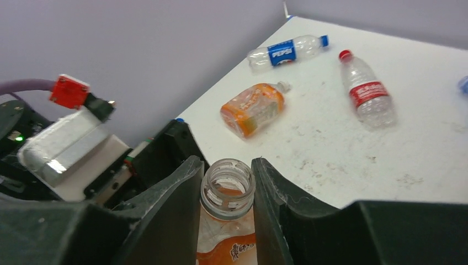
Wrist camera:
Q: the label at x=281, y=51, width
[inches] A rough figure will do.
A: 3 in
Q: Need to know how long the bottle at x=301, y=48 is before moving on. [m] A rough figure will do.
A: 0.23 m
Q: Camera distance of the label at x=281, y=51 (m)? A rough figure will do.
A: 0.69 m
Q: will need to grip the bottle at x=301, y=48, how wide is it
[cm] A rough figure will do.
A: 6 cm
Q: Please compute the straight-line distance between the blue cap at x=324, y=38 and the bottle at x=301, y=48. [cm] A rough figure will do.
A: 7 cm
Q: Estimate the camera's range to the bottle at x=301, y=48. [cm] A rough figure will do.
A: 69 cm
